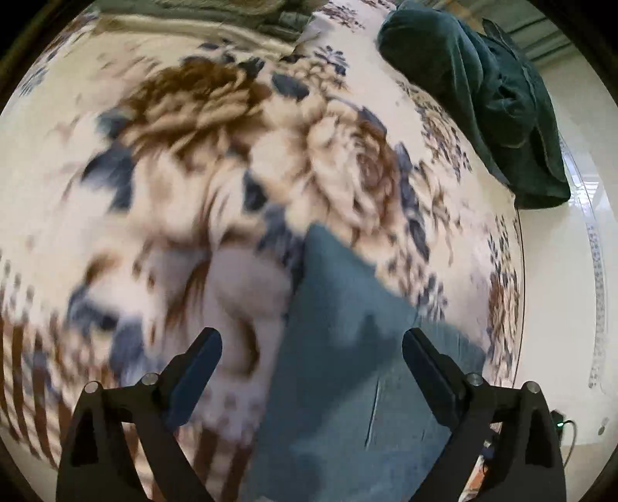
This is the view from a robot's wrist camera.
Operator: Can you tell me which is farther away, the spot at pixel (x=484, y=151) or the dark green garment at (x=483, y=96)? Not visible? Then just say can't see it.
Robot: The spot at pixel (x=484, y=151)
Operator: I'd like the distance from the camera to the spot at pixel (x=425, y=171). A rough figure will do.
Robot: About 282 mm
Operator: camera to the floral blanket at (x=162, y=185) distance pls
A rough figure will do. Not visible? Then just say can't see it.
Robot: About 132 mm
